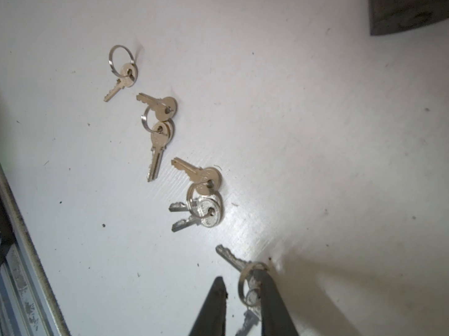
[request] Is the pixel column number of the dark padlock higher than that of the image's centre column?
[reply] Yes
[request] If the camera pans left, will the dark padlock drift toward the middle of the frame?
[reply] No
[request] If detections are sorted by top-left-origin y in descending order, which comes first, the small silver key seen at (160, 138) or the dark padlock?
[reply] The small silver key
